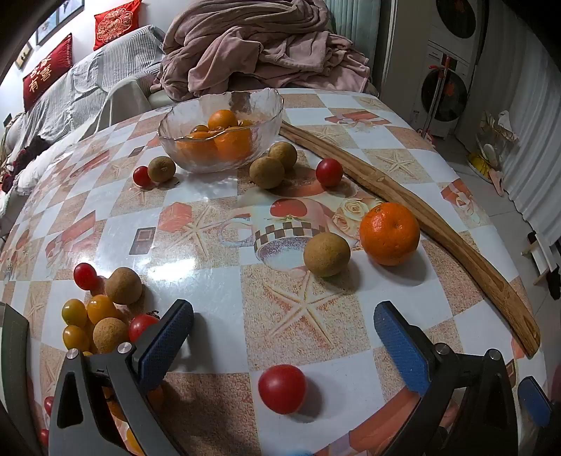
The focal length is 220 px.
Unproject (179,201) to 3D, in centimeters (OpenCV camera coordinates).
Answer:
(-8.7, -3.2, 16.7)

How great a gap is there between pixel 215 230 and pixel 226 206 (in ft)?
0.08

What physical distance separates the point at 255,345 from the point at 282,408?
0.04 metres

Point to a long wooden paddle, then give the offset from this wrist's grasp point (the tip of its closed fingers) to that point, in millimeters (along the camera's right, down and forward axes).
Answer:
(421,218), offset (105, -51, 8)

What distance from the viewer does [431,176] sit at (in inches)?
7.44

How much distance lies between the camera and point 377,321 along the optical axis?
0.335 ft

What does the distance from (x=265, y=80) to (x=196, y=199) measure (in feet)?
2.28

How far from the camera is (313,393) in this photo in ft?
0.29

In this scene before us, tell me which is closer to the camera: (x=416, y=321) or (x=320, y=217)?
(x=416, y=321)

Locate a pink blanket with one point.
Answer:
(262, 44)

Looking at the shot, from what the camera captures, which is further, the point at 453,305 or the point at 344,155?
the point at 344,155

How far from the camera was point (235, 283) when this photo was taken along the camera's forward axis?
0.12 metres

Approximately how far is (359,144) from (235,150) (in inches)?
5.74

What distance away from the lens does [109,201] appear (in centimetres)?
17.3

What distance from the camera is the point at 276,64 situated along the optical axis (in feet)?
1.86

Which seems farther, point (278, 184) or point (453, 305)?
point (278, 184)

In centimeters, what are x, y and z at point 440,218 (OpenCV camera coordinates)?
(12.9, -1.7, 14.1)

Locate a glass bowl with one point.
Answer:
[182,116]

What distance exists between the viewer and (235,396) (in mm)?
86

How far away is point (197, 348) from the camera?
0.330ft
